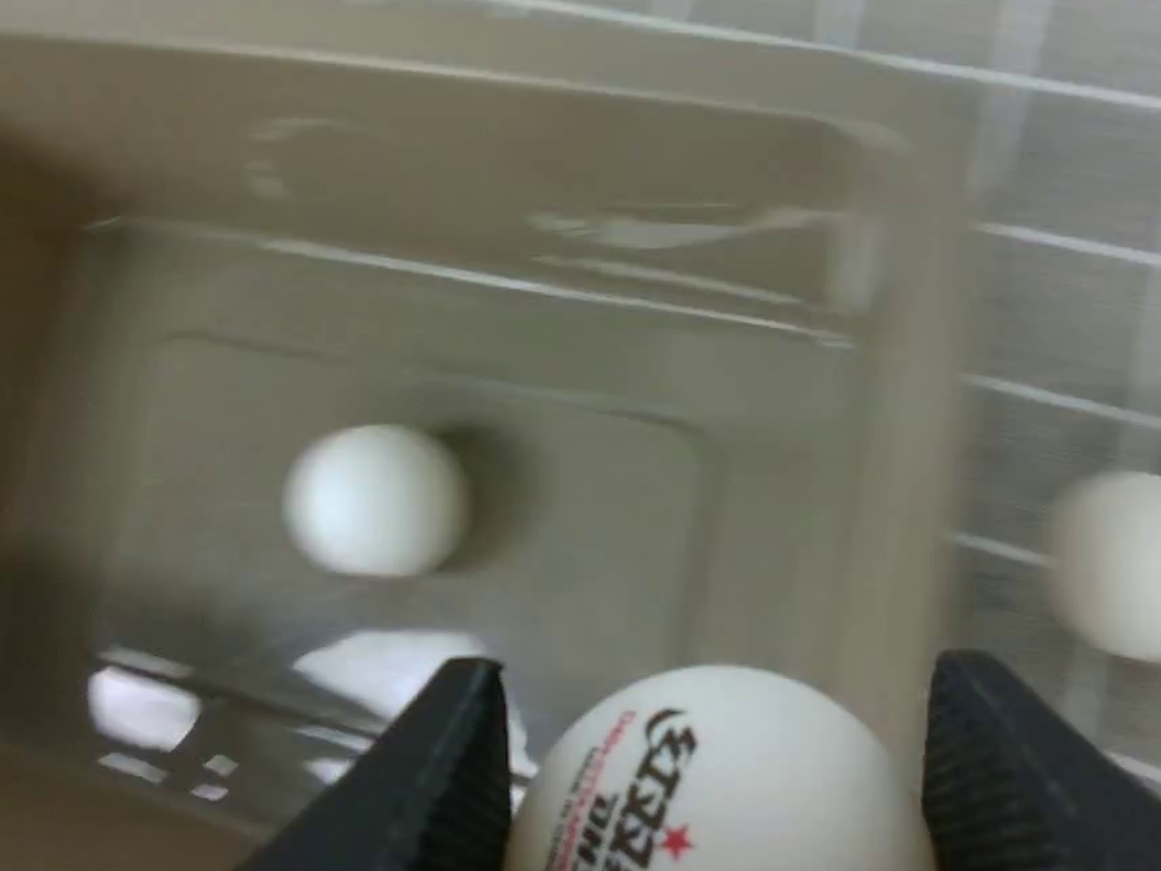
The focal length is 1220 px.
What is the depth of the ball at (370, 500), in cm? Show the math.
Real span ≈ 4.5 cm
Opposite edges: (284, 500), (467, 500)
Apparent span = 467 - 284 = 183 px
Depth = focal length × real span / apparent span = 1220 × 4.5 / 183 = 30.0 cm
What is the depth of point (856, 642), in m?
0.213
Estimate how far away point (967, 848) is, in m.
0.104
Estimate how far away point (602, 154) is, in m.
0.276
